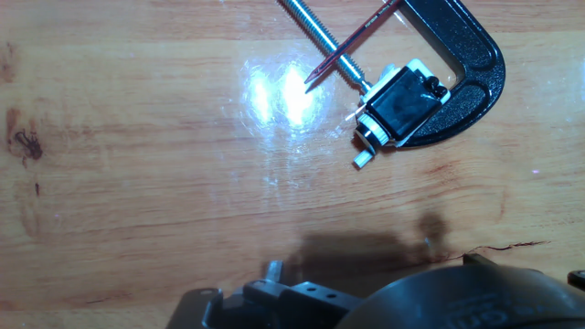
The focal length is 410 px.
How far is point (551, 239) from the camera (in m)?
0.43
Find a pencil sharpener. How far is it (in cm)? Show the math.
Position in the image: (409, 94)
Endpoints: (361, 140), (430, 71)
Span in pixels = sqrt((430 - 361)**2 + (140 - 71)**2) = 98 px
Actual span ~ 8.1 cm
Distance from the camera = focal length * actual span / span in pixels = 410 * 8.1 / 98 = 33.9 cm
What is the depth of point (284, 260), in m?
0.43
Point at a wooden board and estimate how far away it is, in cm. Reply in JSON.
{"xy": [192, 182], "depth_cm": 42.9}
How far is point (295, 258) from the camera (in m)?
0.43
